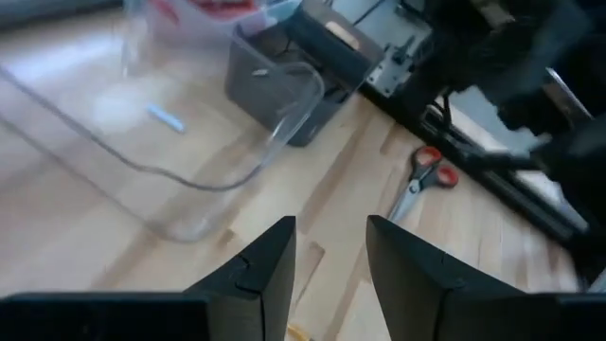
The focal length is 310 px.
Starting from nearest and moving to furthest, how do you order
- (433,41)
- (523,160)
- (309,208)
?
(309,208) < (433,41) < (523,160)

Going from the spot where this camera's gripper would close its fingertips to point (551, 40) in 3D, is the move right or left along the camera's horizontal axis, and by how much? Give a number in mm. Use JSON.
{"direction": "right", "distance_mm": 121}

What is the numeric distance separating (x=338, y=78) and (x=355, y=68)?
1.07 inches

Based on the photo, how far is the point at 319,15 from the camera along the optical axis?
42.9 cm

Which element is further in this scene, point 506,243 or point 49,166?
point 506,243

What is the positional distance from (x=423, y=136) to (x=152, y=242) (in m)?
0.411

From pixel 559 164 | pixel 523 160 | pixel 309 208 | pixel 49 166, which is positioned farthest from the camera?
pixel 523 160

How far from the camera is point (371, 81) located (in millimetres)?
485

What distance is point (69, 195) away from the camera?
23.0 cm

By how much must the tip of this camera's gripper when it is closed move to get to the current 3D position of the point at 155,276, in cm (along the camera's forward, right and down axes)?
(11.5, -12.1, 5.6)

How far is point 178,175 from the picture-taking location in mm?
277

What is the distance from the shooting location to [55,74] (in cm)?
28.0

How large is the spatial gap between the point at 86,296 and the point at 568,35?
23.0 centimetres

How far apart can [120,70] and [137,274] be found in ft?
0.701

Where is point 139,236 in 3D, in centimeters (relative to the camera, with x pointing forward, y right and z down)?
(23.5, -12.8, 4.8)

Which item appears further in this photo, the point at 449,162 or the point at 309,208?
the point at 449,162

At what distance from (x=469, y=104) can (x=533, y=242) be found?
0.966ft

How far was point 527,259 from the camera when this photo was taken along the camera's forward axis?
1.435 ft

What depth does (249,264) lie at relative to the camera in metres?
0.069

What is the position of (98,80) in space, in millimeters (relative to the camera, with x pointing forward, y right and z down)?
(297, -202, -92)

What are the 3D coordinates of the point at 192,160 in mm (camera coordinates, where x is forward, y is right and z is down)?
(292, -108, -13)

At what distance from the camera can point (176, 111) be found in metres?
0.316

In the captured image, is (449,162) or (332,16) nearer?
(332,16)

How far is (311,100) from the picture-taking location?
294mm

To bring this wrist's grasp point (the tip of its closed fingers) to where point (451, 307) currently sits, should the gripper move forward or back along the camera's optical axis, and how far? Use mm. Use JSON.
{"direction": "back", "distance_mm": 53}

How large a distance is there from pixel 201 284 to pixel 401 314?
0.050 meters

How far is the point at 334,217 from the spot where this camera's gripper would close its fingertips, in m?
0.222
